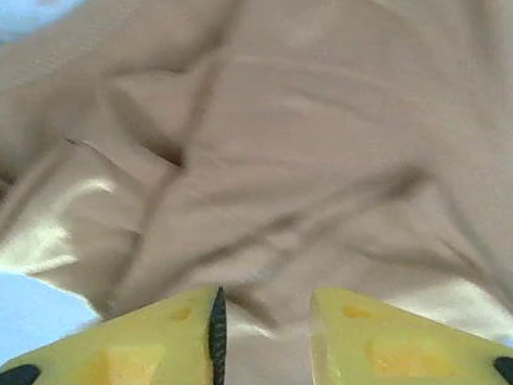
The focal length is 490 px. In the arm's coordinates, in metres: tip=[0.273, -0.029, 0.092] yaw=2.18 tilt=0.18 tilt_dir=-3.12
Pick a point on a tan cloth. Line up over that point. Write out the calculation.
Tan cloth: at (363, 71)
Spot straight below the gripper: (241, 159)
Gap right in the image ≈ 0.043 m
Gap up in the image ≈ 0.030 m
Image right, in the arm's axes = (cos(yaw), sin(yaw)) = (cos(2.18), sin(2.18)) = (-0.572, 0.820)
Image up, in the arm's axes = (-sin(yaw), cos(yaw)) = (-0.820, -0.572)
Move = gap right × image right + gap up × image up = 0.043 × (-0.572, 0.820) + 0.030 × (-0.820, -0.572) = (-0.049, 0.018) m
Target = tip + move = (0.273, -0.029) + (-0.049, 0.018) = (0.224, -0.011) m
Length of the move = √((-0.049)² + 0.018²) = 0.052 m
Lined up before moving (within 0.02 m)? 0.052 ≥ 0.02, so no
